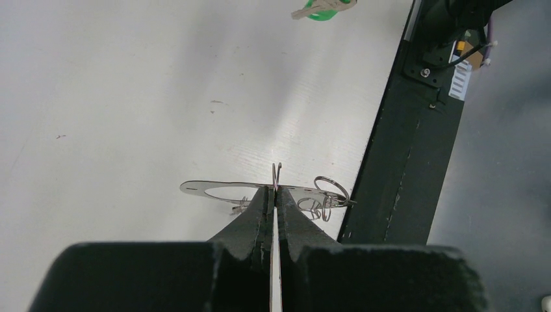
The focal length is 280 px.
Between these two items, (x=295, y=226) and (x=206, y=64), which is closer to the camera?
(x=295, y=226)

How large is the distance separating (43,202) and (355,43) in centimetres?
50.2

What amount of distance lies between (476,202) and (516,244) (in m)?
0.093

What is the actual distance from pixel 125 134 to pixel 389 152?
38.7cm

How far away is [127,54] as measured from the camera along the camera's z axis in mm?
405

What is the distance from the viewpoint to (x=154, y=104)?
0.401m

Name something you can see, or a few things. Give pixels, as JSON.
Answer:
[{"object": "keyring", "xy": [195, 186]}]

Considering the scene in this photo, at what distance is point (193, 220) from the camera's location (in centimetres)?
38.9

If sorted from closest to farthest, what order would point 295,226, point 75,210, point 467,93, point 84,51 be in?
point 295,226, point 75,210, point 84,51, point 467,93

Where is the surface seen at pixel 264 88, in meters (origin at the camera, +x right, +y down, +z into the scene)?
(-0.023, -0.103, 0.421)

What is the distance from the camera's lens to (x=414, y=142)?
0.438 m

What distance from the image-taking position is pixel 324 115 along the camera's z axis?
1.400 ft

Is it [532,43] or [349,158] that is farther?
[532,43]

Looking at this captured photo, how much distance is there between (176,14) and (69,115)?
0.687 feet

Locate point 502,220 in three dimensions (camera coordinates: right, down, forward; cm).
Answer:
(35.4, 9.8, 44.1)

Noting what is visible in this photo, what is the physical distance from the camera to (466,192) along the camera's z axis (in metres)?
0.440

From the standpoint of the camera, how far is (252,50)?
0.426 meters

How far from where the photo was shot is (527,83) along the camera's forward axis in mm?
474
